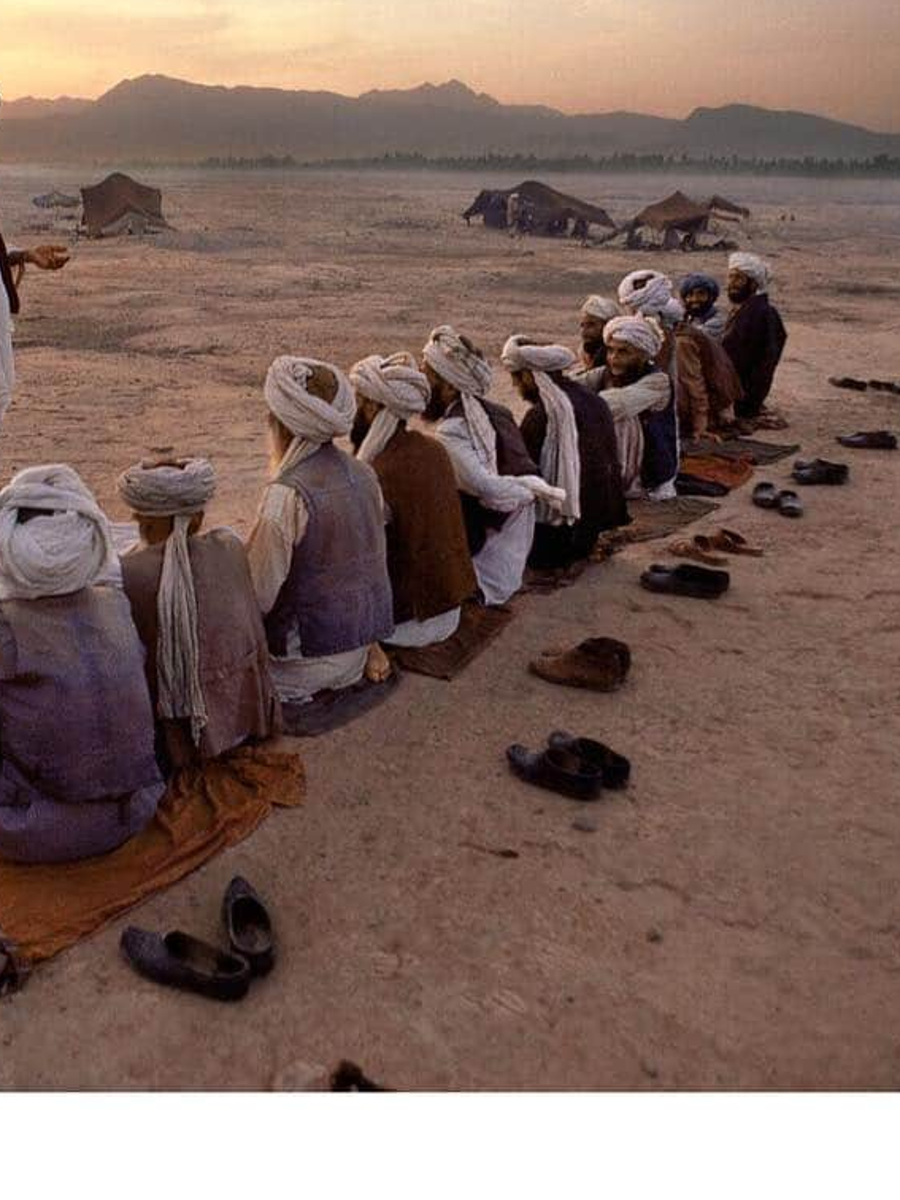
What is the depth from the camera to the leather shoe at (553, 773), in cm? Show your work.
Edges: (505, 755), (602, 787)
True span across the line of sight: about 32.9 cm
Span in pixels = sqrt((602 - 505)^2 + (787 - 755)^2) = 102 px
Focal length: about 1180 px
Depth = focal length * true span / span in pixels = 1180 * 32.9 / 102 = 380.6 cm
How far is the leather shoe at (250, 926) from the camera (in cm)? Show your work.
Edges: (234, 876), (263, 977)
True span across the line of sight: about 27.2 cm
Span in pixels = sqrt((263 - 234)^2 + (977 - 876)^2) = 105 px
Depth = focal length * true span / span in pixels = 1180 * 27.2 / 105 = 305.7 cm
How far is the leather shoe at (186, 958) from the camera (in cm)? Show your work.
Edges: (118, 943), (253, 980)
True span across the line of sight: about 34.3 cm
Span in pixels = sqrt((253 - 118)^2 + (980 - 943)^2) = 140 px
Depth = focal length * true span / span in pixels = 1180 * 34.3 / 140 = 289.1 cm
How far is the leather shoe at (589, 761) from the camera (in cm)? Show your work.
Edges: (556, 732), (627, 788)
True span across the line of sight: about 29.8 cm
Span in pixels = sqrt((627 - 556)^2 + (788 - 732)^2) = 90 px
Depth = focal length * true span / span in pixels = 1180 * 29.8 / 90 = 390.7 cm
